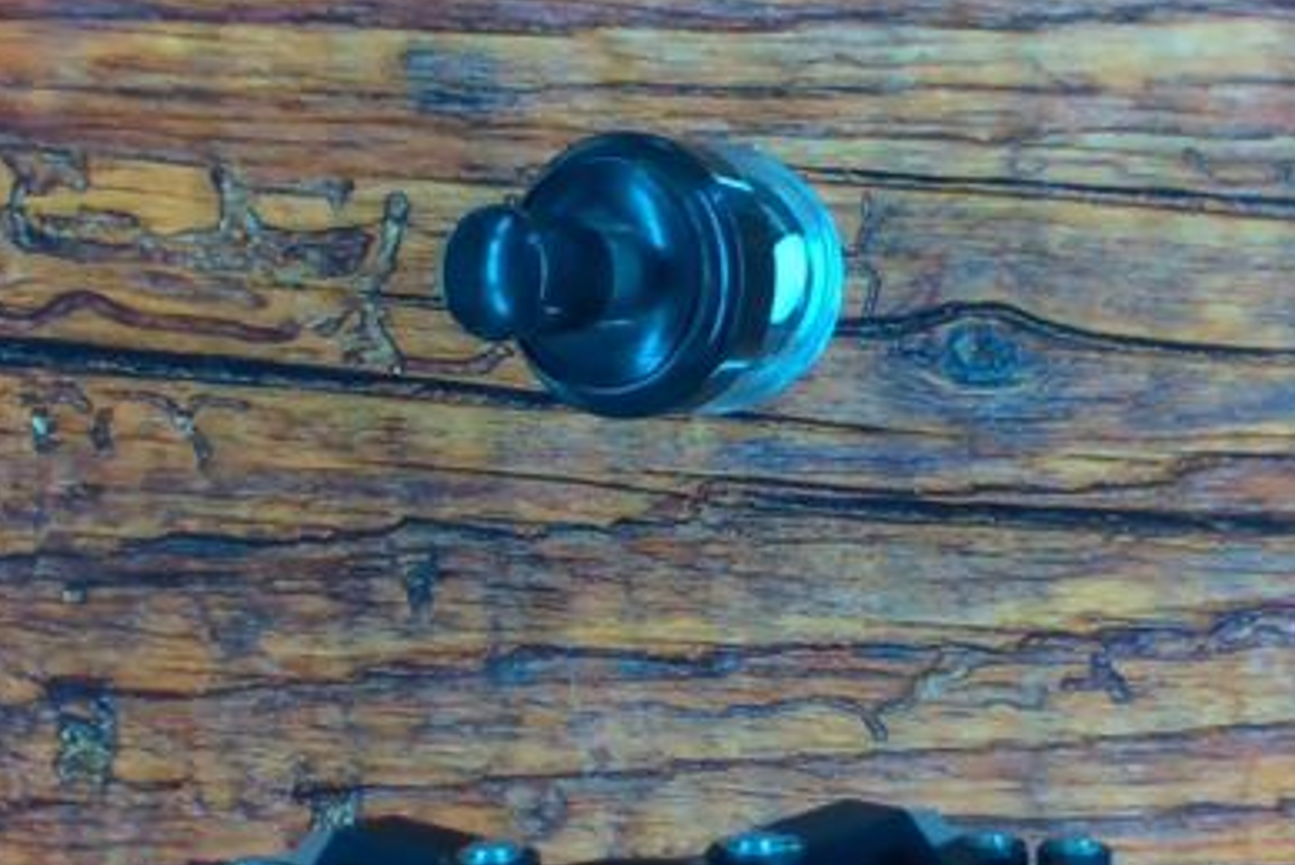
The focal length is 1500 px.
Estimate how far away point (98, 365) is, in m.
0.446
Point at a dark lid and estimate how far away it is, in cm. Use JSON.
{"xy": [595, 268], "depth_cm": 31.6}
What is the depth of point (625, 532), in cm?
45.0
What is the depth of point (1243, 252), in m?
0.451
